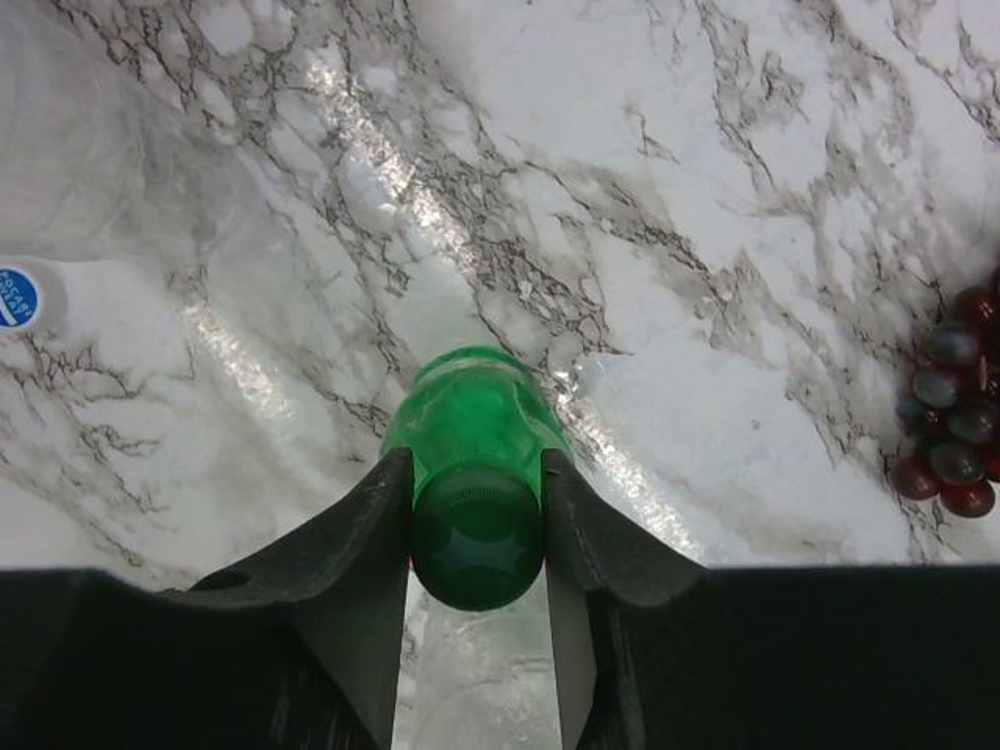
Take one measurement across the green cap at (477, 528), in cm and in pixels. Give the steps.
True size: about 3.1 cm
Edge pixels: (477, 464), (477, 610)
Size in the image = 610 - 464 = 146 px
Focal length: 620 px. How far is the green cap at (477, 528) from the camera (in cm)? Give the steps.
Depth = focal length * true size / size in the image = 620 * 3.1 / 146 = 13.2 cm
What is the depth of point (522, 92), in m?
0.27
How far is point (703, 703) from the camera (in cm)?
4.1
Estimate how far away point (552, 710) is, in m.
0.31
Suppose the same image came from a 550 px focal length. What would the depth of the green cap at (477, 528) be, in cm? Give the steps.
Depth = focal length * true size / size in the image = 550 * 3.1 / 146 = 11.7 cm
